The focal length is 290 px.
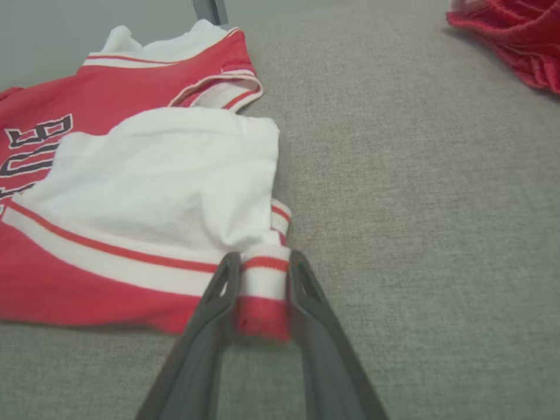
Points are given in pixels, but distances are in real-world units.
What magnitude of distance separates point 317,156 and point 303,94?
6.3cm

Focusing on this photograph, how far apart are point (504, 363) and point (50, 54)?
0.99 metres

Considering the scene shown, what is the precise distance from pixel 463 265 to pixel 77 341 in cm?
16.7

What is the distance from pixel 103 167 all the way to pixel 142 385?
0.10m

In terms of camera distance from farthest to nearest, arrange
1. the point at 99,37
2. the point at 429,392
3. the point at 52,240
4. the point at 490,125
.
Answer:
the point at 99,37
the point at 490,125
the point at 52,240
the point at 429,392

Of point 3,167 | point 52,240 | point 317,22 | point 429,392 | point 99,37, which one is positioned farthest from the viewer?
point 99,37

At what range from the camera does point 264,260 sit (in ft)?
0.31

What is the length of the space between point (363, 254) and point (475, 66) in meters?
0.17

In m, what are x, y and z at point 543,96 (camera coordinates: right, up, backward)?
(0.152, 0.065, -0.177)

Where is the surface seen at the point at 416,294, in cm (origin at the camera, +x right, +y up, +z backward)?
(5.3, -3.3, -11.4)

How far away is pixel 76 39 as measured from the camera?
670 millimetres

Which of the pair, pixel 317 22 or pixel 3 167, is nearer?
pixel 3 167

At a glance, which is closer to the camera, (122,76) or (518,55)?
(518,55)

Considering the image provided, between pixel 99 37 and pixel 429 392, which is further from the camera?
pixel 99 37

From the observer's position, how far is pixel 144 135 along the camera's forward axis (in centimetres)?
14.9

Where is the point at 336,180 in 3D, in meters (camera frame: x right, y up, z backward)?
(0.028, 0.015, -0.151)

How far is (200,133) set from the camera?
0.15m

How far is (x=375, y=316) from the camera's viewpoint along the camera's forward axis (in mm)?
110

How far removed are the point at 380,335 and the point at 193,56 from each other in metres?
0.24

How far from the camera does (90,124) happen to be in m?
0.20

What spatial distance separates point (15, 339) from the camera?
11.9 cm

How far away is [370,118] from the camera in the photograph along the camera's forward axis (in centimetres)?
17.7

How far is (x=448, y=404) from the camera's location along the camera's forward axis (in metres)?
0.09
